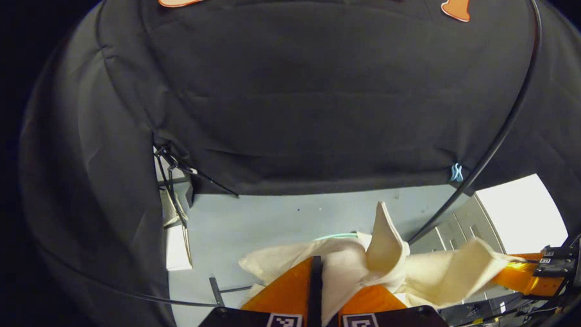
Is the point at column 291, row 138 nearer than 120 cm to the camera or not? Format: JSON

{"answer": true}

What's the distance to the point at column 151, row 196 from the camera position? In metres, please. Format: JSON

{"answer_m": 0.76}

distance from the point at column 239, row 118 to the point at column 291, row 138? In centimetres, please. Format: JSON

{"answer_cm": 25}

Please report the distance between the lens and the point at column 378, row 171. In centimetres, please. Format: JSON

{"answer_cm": 108}

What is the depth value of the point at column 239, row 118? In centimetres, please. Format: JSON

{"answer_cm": 82}

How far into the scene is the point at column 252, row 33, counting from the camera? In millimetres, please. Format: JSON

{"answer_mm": 556}

